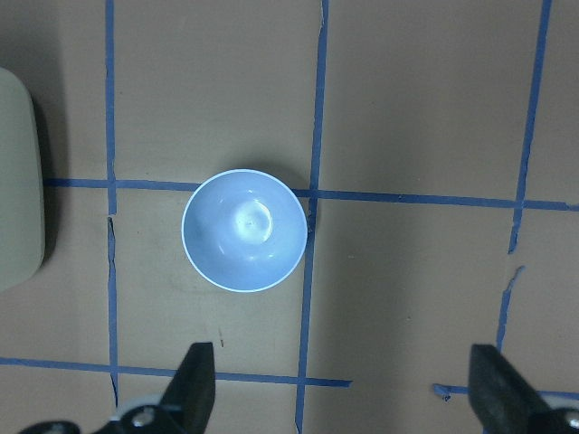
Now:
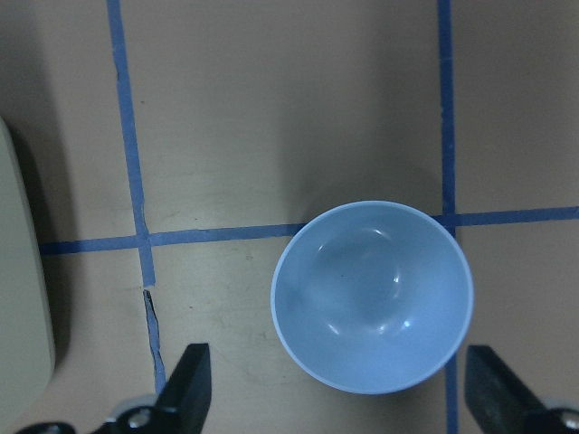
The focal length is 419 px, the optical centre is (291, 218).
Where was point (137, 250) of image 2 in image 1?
[106, 189]
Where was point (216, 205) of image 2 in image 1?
[161, 165]
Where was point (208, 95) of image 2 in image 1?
[163, 93]
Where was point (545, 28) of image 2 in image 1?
[384, 74]
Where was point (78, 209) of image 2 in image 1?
[71, 157]
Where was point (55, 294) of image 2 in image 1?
[49, 213]
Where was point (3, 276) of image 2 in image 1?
[17, 191]
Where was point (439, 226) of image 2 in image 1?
[291, 192]
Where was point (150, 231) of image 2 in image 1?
[116, 178]
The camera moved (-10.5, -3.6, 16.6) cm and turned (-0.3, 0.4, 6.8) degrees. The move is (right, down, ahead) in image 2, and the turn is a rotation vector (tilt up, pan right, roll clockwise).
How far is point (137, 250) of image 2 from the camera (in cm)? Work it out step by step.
Same point in image 1: (106, 189)
Lens distortion: small
Corrected for the turn = (106, 189) rotated by (0.3, -0.4, -6.8) degrees = (100, 209)
Disparity in y = 209 - 250 = -41 px
Pixels from centre = 209 - 218 = -9 px
Depth = (focal length × move down - pixels from centre × move ahead) / disparity = (419 × (-3.6) - (-9) × 16.6) / (-41) = (-1508.4 - (-149.4)) / (-41) = -1359 / (-41) = 33.1 cm
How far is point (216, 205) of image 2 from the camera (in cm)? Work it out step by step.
Same point in image 1: (161, 165)
Lens distortion: small
Corrected for the turn = (161, 165) rotated by (0.3, -0.4, -6.8) degrees = (152, 179)
Disparity in x = 152 - 216 = -64 px
Pixels from centre = 152 - 291 = -139 px
Depth = (focal length × move right - pixels from centre × move ahead) / disparity = (419 × (-10.5) - (-139) × 16.6) / (-64) = (-4399.5 - (-2307.4)) / (-64) = -2092.1 / (-64) = 32.7 cm
